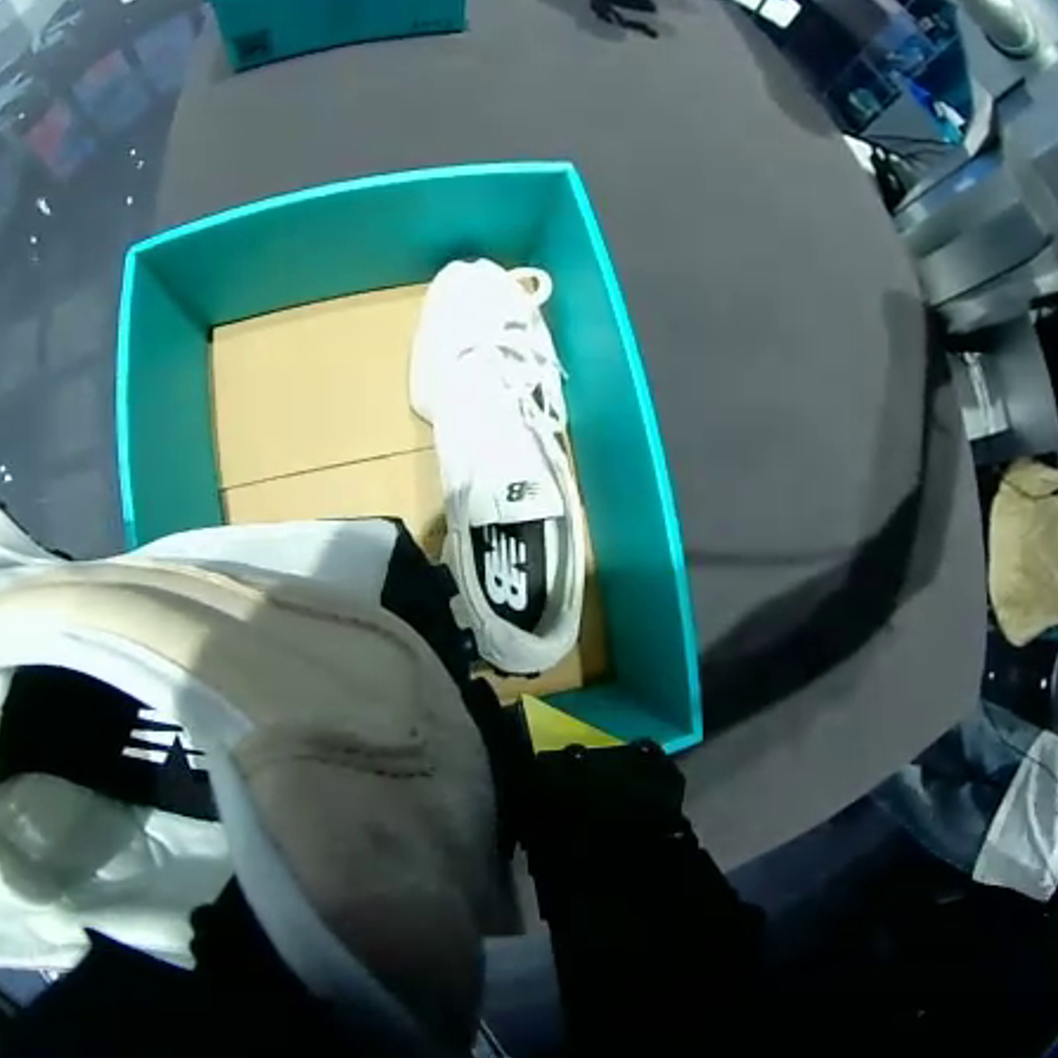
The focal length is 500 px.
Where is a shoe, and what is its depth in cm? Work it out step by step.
Location: (484, 370)
Edge pixels: (440, 476), (569, 457)
Size in the image = √((569 - 440)² + (476 - 457)²) = 130 px
Real size ≈ 7.7 cm
Distance = focal length · real size / size in the image = 500 · 7.7 / 130 = 29.6 cm
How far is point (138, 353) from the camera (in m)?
0.244
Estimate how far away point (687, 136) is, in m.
0.440
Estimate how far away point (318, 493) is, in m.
0.369
